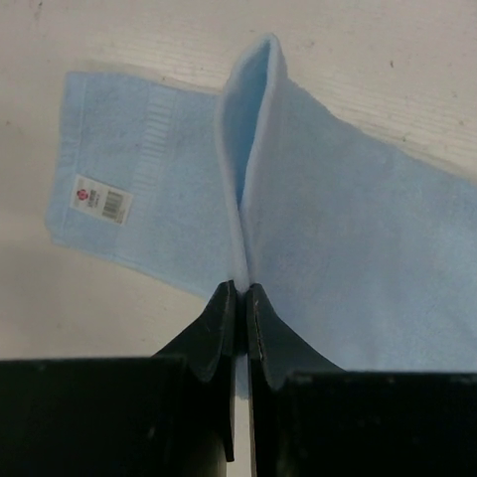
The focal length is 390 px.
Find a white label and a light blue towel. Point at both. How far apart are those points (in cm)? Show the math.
White label: at (96, 199), depth ≈ 33.4 cm
Light blue towel: at (399, 267), depth ≈ 31.2 cm
Gap across the image ≈ 25.7 cm
Depth gap = 33.4 - 31.2 = 2.2 cm
Total distance = √(gap across the image² + depth gap²) = √(25.7² + 2.2²) = 25.8 cm
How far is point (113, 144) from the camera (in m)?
0.319
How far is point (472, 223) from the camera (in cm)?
29.5
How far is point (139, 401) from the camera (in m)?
0.032
